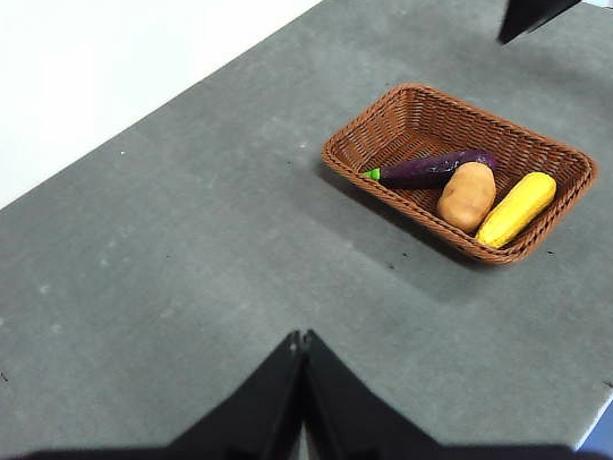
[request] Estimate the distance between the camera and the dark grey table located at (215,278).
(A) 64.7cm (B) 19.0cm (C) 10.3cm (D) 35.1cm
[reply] A
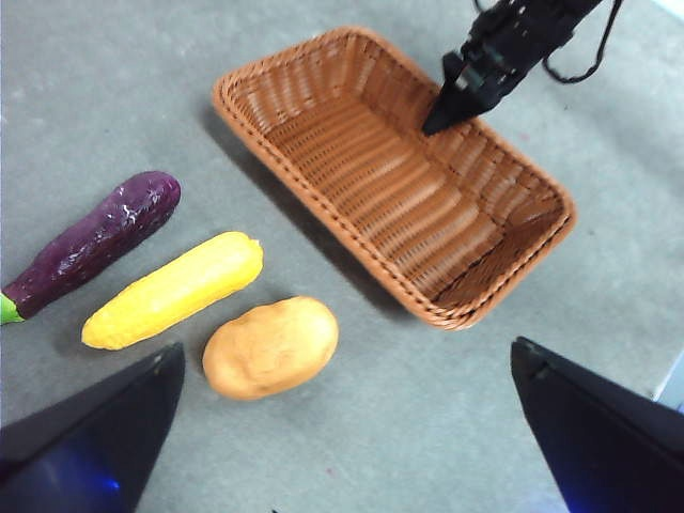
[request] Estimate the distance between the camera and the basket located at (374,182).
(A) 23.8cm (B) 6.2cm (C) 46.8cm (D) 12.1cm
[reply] C
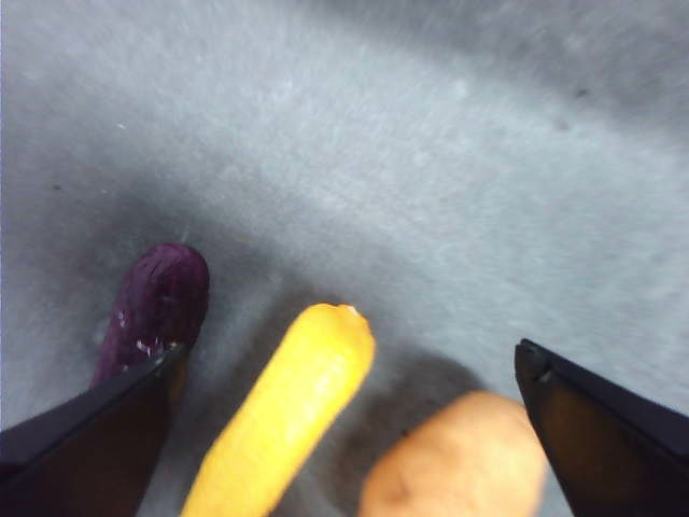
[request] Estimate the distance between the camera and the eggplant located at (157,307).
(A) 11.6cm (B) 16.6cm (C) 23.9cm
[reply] C
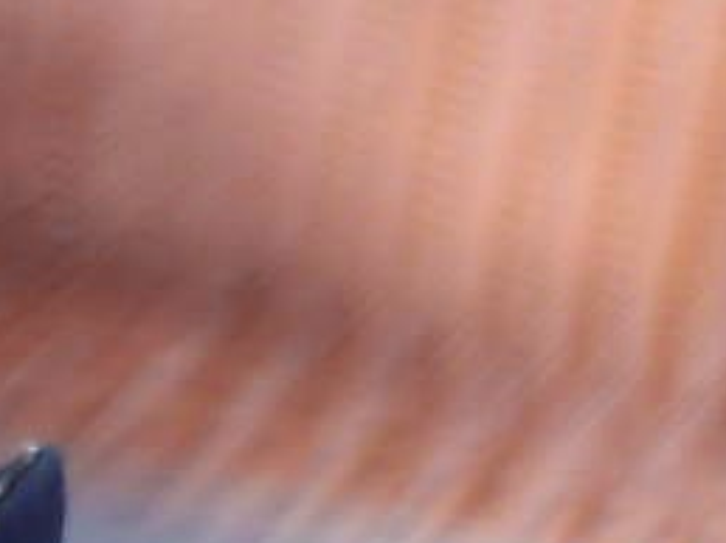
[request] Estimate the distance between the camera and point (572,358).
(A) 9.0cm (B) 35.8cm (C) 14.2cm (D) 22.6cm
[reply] B
